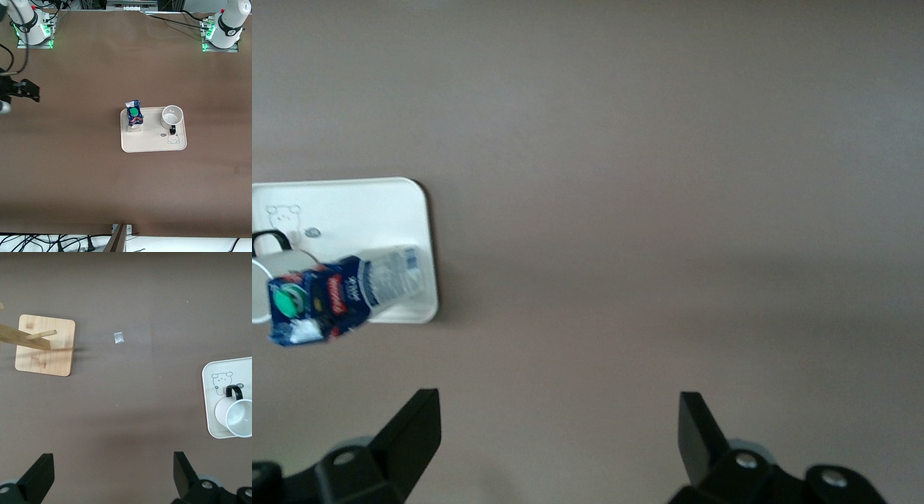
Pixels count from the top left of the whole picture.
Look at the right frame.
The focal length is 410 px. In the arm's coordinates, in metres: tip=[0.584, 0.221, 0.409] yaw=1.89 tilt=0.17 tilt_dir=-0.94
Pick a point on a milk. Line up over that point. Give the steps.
Milk: at (340, 294)
Where the gripper would land: (627, 247)
Gap right in the picture: about -0.322 m
Gap up in the picture: about -0.035 m
Picture right, in the arm's axes = (cos(yaw), sin(yaw)) = (cos(1.89), sin(1.89)) = (-0.314, 0.949)
Picture up, in the arm's axes = (-sin(yaw), cos(yaw)) = (-0.949, -0.314)
Move = gap right * picture right + gap up * picture up = -0.322 * (-0.314, 0.949) + (-0.035) * (-0.949, -0.314) = (0.134, -0.295) m
Goal = tip + move = (0.584, 0.221) + (0.134, -0.295) = (0.718, -0.074) m
Distance to move = sqrt(0.134^2 + (-0.295)^2) = 0.324 m
Lined up to begin with (within 0.02 m)? 0.324 >= 0.02, so no
